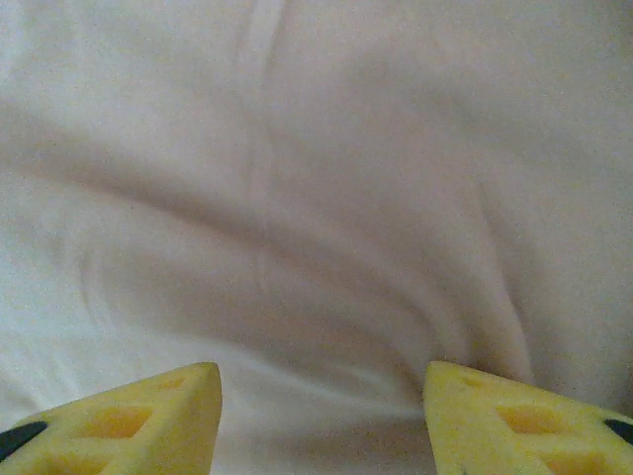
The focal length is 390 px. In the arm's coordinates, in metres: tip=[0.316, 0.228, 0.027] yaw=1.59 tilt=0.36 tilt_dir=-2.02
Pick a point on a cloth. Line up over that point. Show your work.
Cloth: pixel (316, 198)
Where the gripper would land: (331, 361)
Gap right in the picture ≈ -0.003 m
Gap up in the picture ≈ 0.043 m
Picture right, in the arm's axes = (cos(yaw), sin(yaw)) = (cos(1.59), sin(1.59)) = (-0.019, 1.000)
Picture up, in the arm's axes = (-sin(yaw), cos(yaw)) = (-1.000, -0.019)
Move = gap right · picture right + gap up · picture up = -0.003 · (-0.019, 1.000) + 0.043 · (-1.000, -0.019) = (-0.043, -0.004) m
New position = tip + move = (0.316, 0.228) + (-0.043, -0.004) = (0.273, 0.224) m
Length of the move = √((-0.043)² + (-0.004)²) = 0.043 m
Already lined up (within 0.02 m)? 0.043 ≥ 0.02, so no
